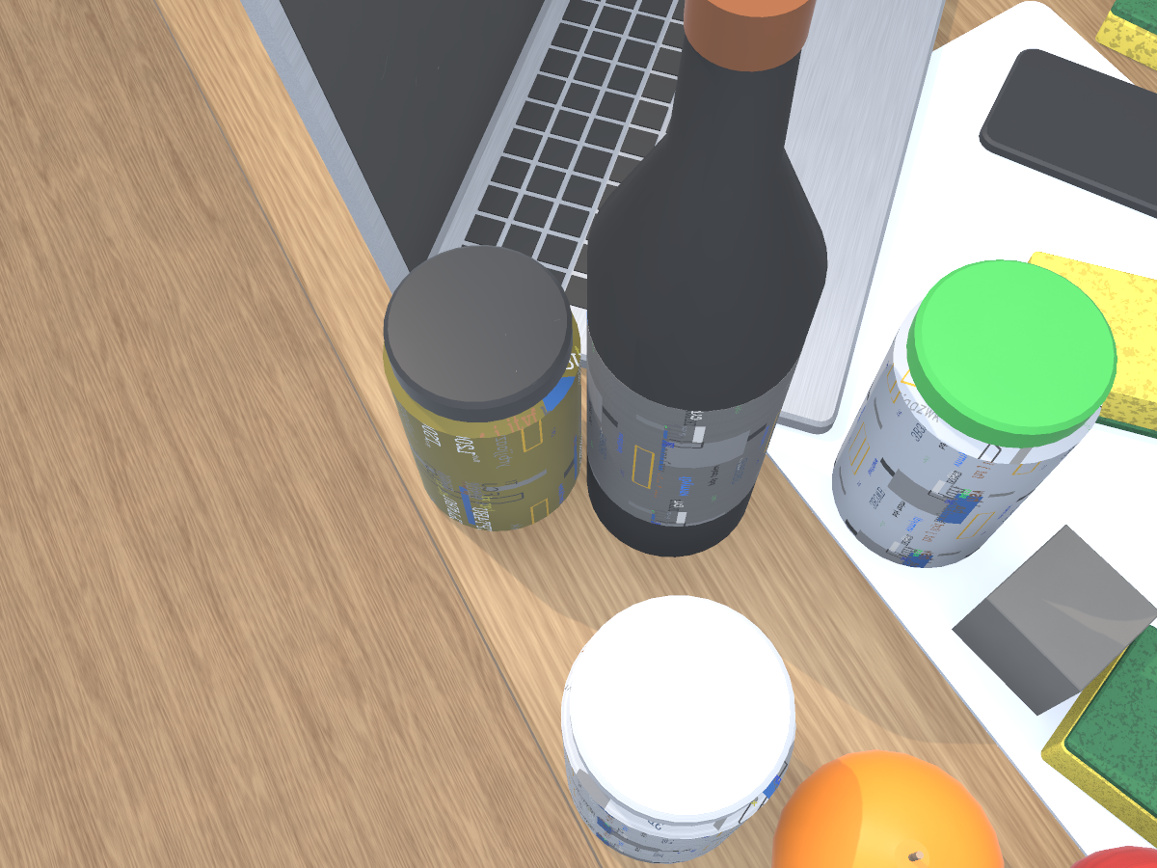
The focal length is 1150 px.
**Question:** Tell me which of the block located at x=1056, y=622 and the jar located at x=675, y=727 is more distant from the lens.
**Answer:** The block.

**Question:** Quick one: depth of the bottle located at x=702, y=288?
**Answer:** 33.1 centimetres.

**Question:** Along the viewing direction, how far away is point x=864, y=283?
**Answer:** 55.9 centimetres.

